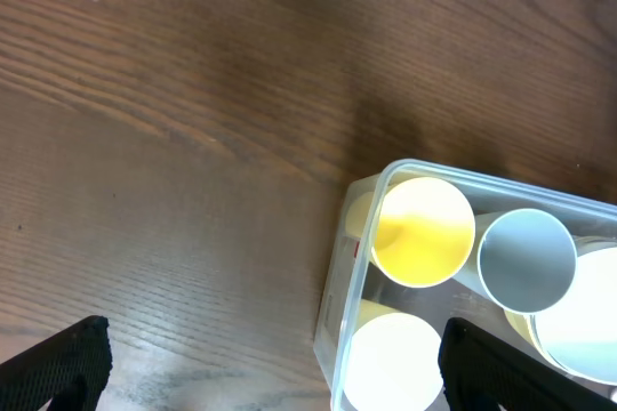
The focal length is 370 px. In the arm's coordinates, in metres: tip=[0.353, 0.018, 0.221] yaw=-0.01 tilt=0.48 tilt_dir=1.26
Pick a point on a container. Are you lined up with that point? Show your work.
Container: at (593, 218)
Where the gripper would land: (227, 243)
Error right in the picture: about 0.264 m
Error up in the picture: about 0.028 m
Picture right, in the arm's axes = (cos(yaw), sin(yaw)) = (cos(-0.01), sin(-0.01)) = (1.000, -0.010)
Picture up, in the arm's axes = (-sin(yaw), cos(yaw)) = (0.010, 1.000)
Move = error right * picture right + error up * picture up = 0.264 * (1.000, -0.010) + 0.028 * (0.010, 1.000) = (0.264, 0.025) m
New position = tip + move = (0.353, 0.018) + (0.264, 0.025) = (0.617, 0.043) m
Distance to move = sqrt(0.264^2 + 0.025^2) = 0.265 m
Lined up (within 0.02 m)? 0.265 >= 0.02, so no
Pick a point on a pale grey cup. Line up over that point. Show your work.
Pale grey cup: at (520, 267)
Where the gripper would land: (227, 243)
Error right in the picture: about 0.230 m
Error up in the picture: about -0.014 m
Picture right, in the arm's axes = (cos(yaw), sin(yaw)) = (cos(-0.01), sin(-0.01)) = (1.000, -0.010)
Picture up, in the arm's axes = (-sin(yaw), cos(yaw)) = (0.010, 1.000)
Move = error right * picture right + error up * picture up = 0.230 * (1.000, -0.010) + (-0.014) * (0.010, 1.000) = (0.230, -0.016) m
New position = tip + move = (0.353, 0.018) + (0.230, -0.016) = (0.583, 0.002) m
Distance to move = sqrt(0.230^2 + (-0.016)^2) = 0.231 m
Lined up before moving (within 0.02 m)? 0.231 >= 0.02, so no
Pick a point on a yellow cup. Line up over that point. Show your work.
Yellow cup: at (425, 227)
Where the gripper would land: (227, 243)
Error right in the picture: about 0.158 m
Error up in the picture: about 0.018 m
Picture right, in the arm's axes = (cos(yaw), sin(yaw)) = (cos(-0.01), sin(-0.01)) = (1.000, -0.010)
Picture up, in the arm's axes = (-sin(yaw), cos(yaw)) = (0.010, 1.000)
Move = error right * picture right + error up * picture up = 0.158 * (1.000, -0.010) + 0.018 * (0.010, 1.000) = (0.158, 0.016) m
New position = tip + move = (0.353, 0.018) + (0.158, 0.016) = (0.511, 0.034) m
Distance to move = sqrt(0.158^2 + 0.016^2) = 0.159 m
Lined up before moving (within 0.02 m)? 0.159 >= 0.02, so no
